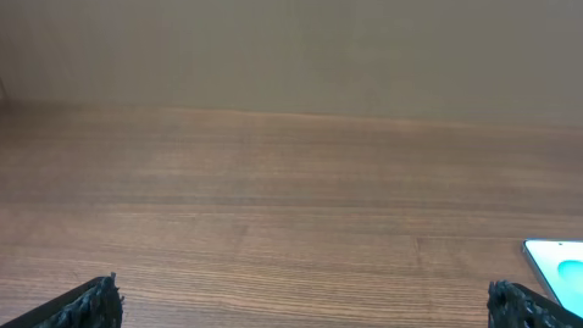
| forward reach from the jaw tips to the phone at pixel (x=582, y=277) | 18cm |
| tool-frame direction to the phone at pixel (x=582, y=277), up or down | down |
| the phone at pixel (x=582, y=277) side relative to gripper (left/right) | right |
